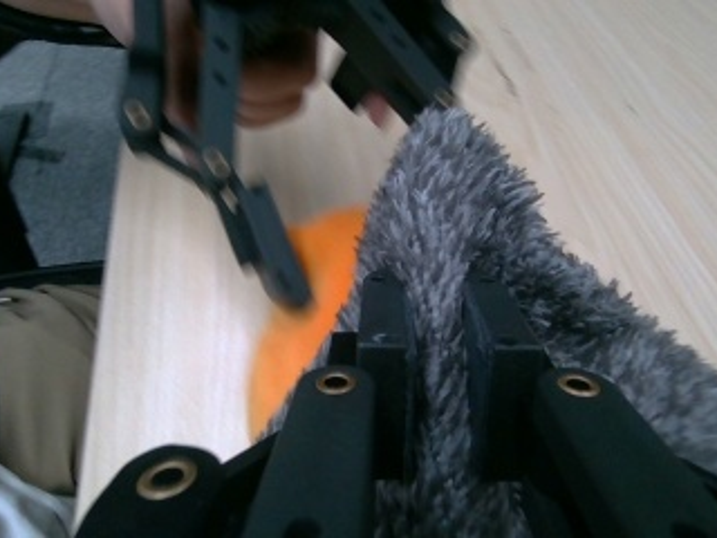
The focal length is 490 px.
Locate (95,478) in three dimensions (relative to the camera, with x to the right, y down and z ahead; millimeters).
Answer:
(-103, 82, 193)

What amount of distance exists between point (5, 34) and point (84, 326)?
0.584 ft

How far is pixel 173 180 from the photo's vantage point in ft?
0.931

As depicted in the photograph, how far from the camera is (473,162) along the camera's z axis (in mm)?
90

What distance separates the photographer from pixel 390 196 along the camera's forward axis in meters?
0.092

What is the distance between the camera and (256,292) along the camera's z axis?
24.3cm

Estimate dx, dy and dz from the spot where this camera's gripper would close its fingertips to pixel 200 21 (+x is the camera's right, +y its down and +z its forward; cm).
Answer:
(-6.0, -8.2, 3.3)

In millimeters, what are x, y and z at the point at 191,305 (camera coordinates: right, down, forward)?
(-80, 18, 238)

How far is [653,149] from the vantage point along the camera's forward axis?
317mm

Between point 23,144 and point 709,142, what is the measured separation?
143.6 cm

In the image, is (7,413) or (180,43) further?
(7,413)

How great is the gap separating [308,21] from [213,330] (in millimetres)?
141

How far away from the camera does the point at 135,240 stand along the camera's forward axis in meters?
0.259

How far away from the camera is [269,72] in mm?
171

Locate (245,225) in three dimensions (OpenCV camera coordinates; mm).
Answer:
(-31, -12, 136)

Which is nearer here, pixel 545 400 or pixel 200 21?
pixel 545 400

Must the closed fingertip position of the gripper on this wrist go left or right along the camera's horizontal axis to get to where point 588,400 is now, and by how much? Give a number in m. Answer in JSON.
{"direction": "right", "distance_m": 0.017}

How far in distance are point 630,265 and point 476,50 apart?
211mm

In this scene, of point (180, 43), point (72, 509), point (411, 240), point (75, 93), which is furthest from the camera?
point (75, 93)

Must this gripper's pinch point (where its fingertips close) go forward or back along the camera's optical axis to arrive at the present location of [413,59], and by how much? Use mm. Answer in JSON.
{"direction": "forward", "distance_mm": 42}

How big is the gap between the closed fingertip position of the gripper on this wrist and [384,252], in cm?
2.4

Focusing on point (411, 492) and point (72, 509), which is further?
point (72, 509)

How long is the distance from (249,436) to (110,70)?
153.0 cm

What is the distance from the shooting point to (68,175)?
1.187 metres

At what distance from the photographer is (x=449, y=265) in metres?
0.087

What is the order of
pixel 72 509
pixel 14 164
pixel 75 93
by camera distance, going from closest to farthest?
pixel 72 509, pixel 14 164, pixel 75 93
